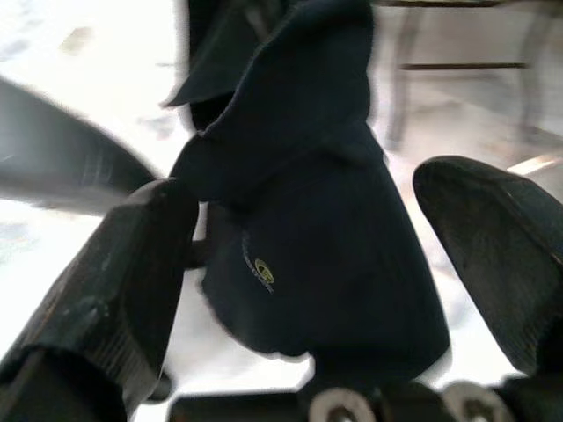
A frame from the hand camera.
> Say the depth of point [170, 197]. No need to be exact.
I'd say 0.08 m.
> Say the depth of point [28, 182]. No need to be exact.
I'd say 0.25 m.
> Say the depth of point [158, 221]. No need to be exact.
I'd say 0.07 m.
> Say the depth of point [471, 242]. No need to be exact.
I'd say 0.08 m.
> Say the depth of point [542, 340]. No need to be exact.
I'd say 0.06 m.
